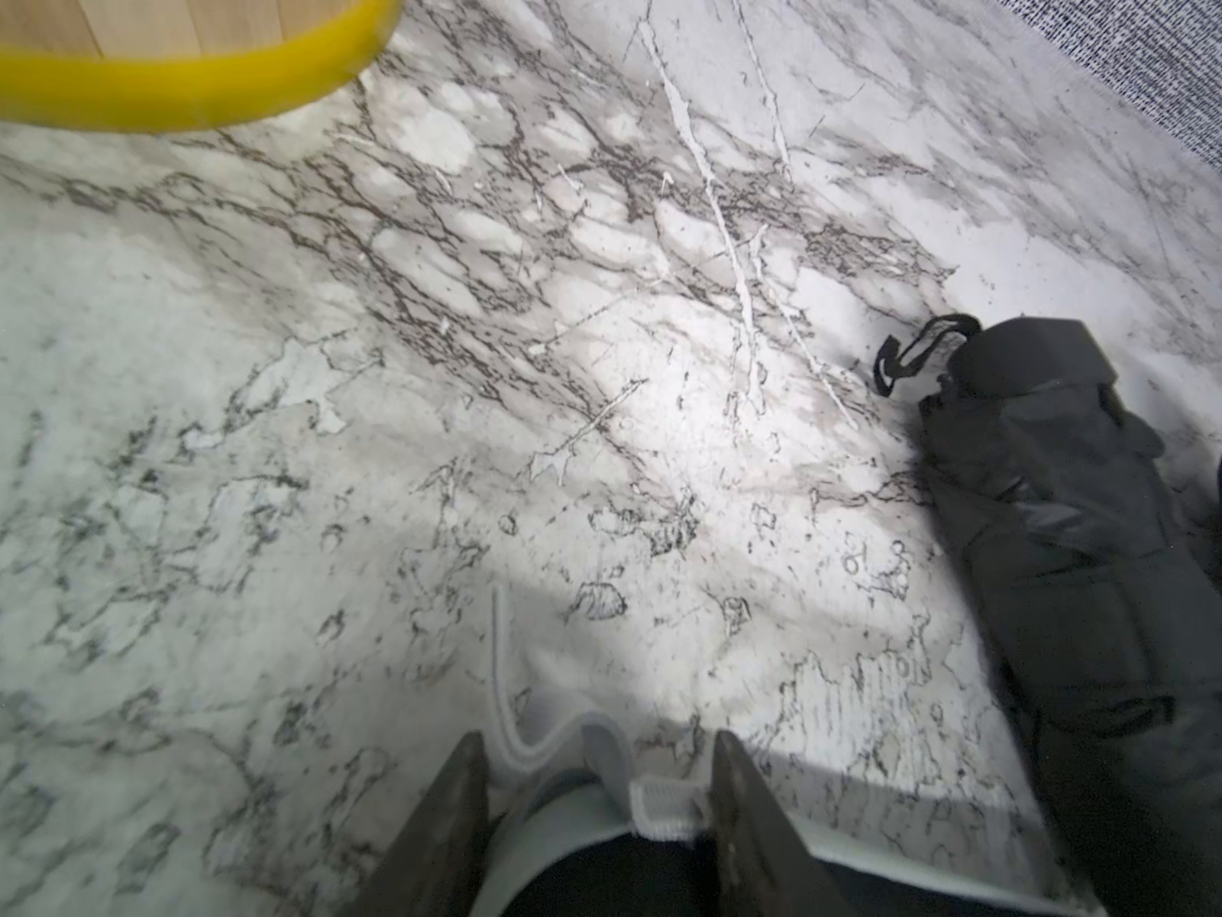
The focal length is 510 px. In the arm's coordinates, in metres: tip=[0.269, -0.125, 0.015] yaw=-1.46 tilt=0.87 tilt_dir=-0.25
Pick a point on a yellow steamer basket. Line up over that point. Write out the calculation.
Yellow steamer basket: pixel (114, 104)
Spot straight below the gripper: (573, 751)
Error right in the image ~ -0.102 m
Error up in the image ~ 0.118 m
Image right, in the arm's axes = (cos(yaw), sin(yaw)) = (cos(-1.46), sin(-1.46)) = (0.111, -0.994)
Image up, in the arm's axes = (-sin(yaw), cos(yaw)) = (0.994, 0.111)
Move = error right * image right + error up * image up = -0.102 * (0.111, -0.994) + 0.118 * (0.994, 0.111) = (0.106, 0.114) m
New position = tip + move = (0.269, -0.125) + (0.106, 0.114) = (0.375, -0.011) m
Distance to move = sqrt(0.106**2 + 0.114**2) = 0.156 m
Lined up already (within 0.02 m)? 0.156 >= 0.02, so no
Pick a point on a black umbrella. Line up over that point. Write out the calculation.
Black umbrella: pixel (1073, 555)
Spot straight below the gripper: (573, 751)
Error right in the image ~ 0.128 m
Error up in the image ~ 0.040 m
Image right, in the arm's axes = (cos(yaw), sin(yaw)) = (cos(-1.46), sin(-1.46)) = (0.111, -0.994)
Image up, in the arm's axes = (-sin(yaw), cos(yaw)) = (0.994, 0.111)
Move = error right * image right + error up * image up = 0.128 * (0.111, -0.994) + 0.040 * (0.994, 0.111) = (0.054, -0.123) m
New position = tip + move = (0.269, -0.125) + (0.054, -0.123) = (0.323, -0.248) m
Distance to move = sqrt(0.054**2 + (-0.123)**2) = 0.134 m
Lined up already (within 0.02 m)? 0.134 >= 0.02, so no
